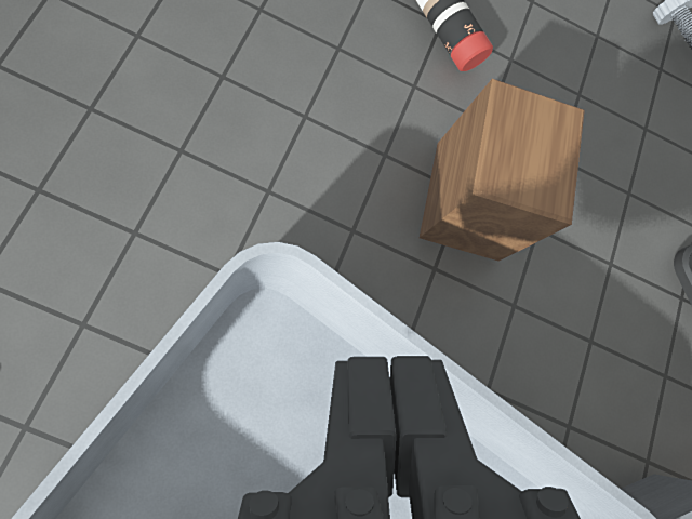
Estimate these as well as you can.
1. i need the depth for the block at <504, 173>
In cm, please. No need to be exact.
18 centimetres
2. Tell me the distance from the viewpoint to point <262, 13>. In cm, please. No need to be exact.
24 centimetres
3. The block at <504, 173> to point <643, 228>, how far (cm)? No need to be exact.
11 centimetres
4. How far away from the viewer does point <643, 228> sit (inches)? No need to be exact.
10 inches
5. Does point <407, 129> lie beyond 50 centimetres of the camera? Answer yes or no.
no
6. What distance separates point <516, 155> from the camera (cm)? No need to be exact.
18 centimetres
